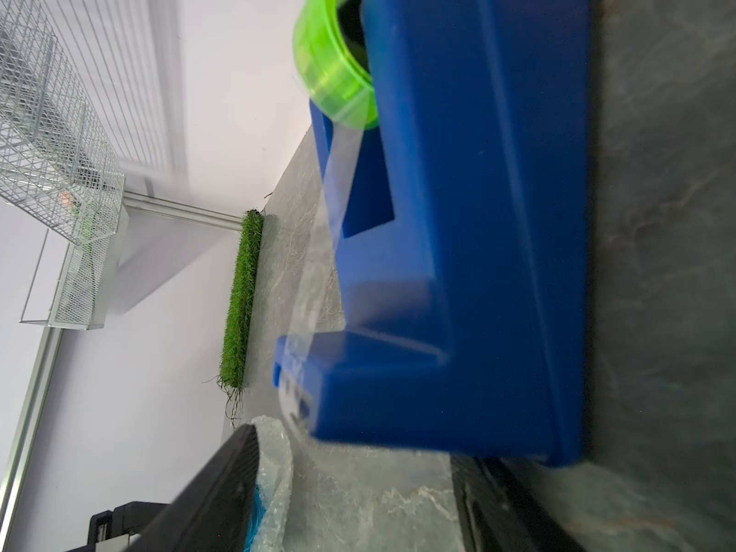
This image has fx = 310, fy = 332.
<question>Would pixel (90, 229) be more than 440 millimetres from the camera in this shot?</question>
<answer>Yes</answer>
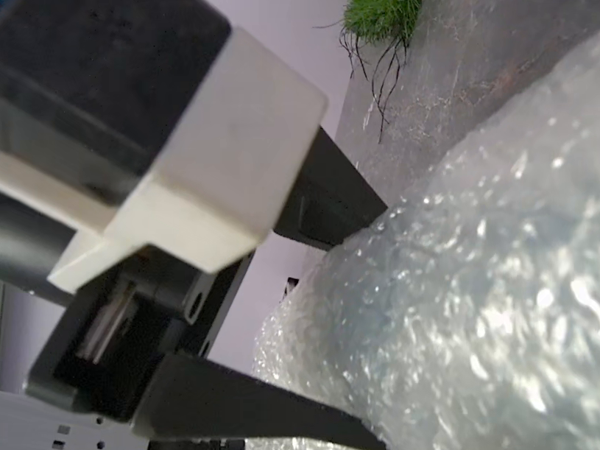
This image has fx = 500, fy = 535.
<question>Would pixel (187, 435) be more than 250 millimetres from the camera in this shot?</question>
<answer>No</answer>
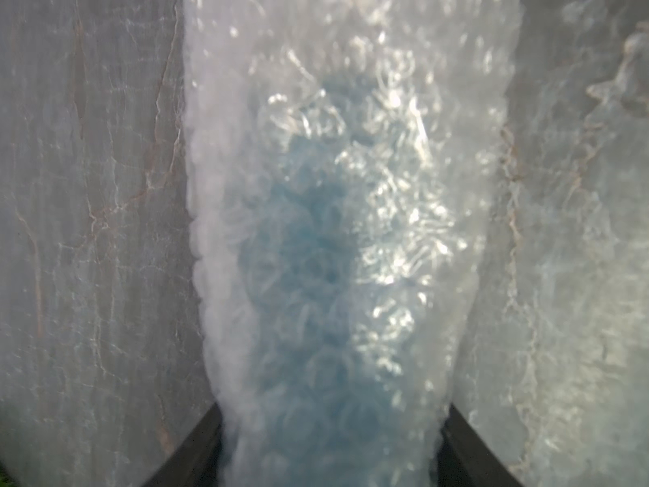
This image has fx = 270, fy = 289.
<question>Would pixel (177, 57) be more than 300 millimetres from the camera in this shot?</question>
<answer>No</answer>
